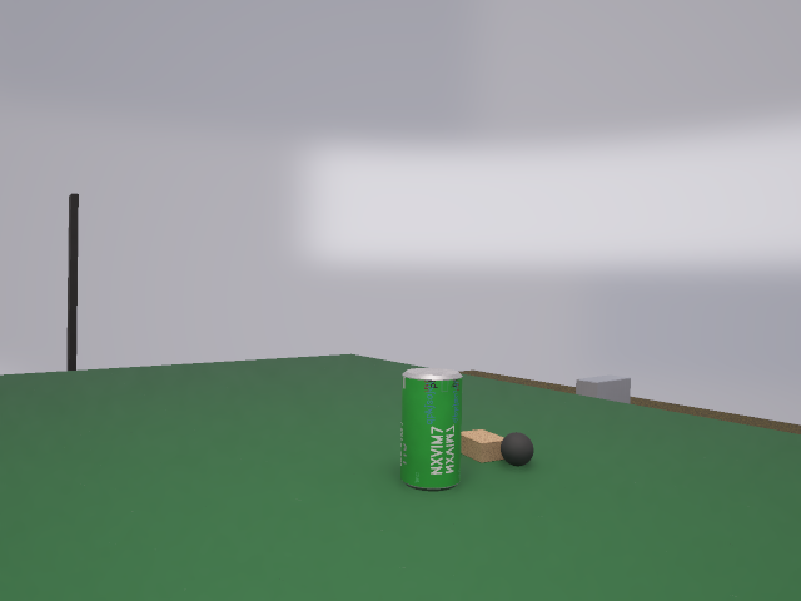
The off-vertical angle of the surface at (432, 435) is 0 degrees.
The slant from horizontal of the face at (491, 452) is 90 degrees.
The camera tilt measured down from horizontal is 1 degree.
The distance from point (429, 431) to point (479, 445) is 13.3 cm.
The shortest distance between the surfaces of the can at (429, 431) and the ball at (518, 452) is 7.4 cm.
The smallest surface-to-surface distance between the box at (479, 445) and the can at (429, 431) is 6.4 cm.
